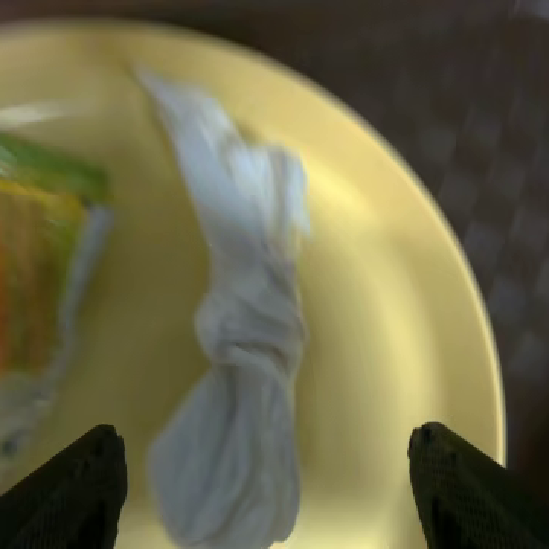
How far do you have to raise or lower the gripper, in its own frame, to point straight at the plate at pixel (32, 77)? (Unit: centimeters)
Up by 6.3 cm

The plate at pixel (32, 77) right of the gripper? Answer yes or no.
No

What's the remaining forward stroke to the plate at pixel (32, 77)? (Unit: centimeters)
6.0 cm

